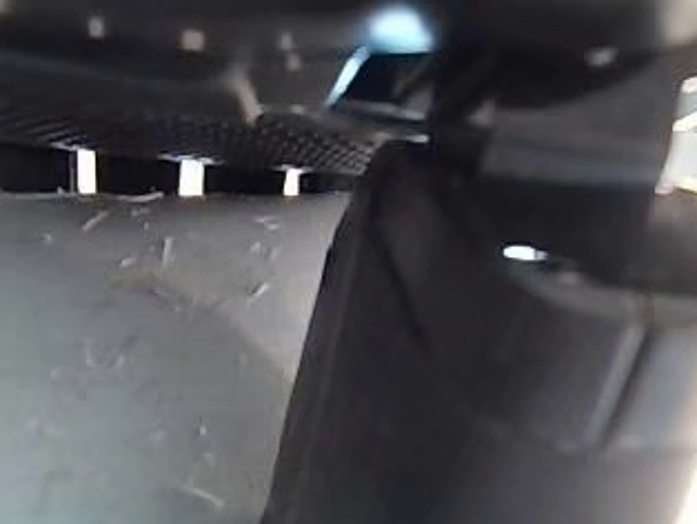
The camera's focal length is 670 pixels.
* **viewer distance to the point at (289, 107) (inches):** 2.4
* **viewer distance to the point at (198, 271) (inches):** 3.7
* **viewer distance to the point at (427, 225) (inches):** 2.1
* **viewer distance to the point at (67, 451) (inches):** 3.1
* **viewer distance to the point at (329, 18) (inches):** 2.0
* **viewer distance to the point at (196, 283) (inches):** 3.7
